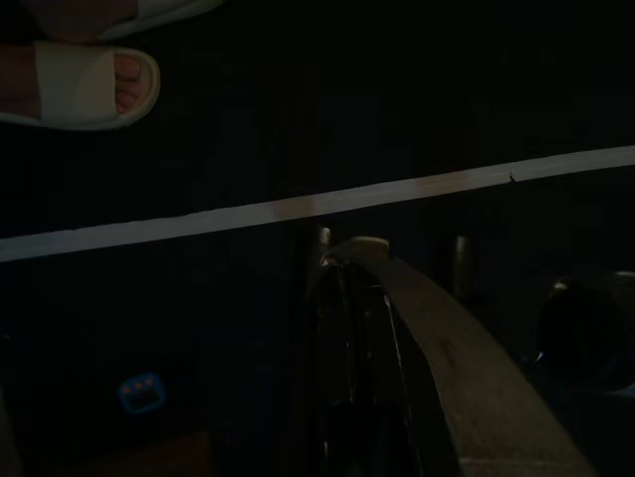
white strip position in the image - (297, 207)
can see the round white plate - No.
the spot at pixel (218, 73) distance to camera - 0.565 metres.
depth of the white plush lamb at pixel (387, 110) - Not visible.
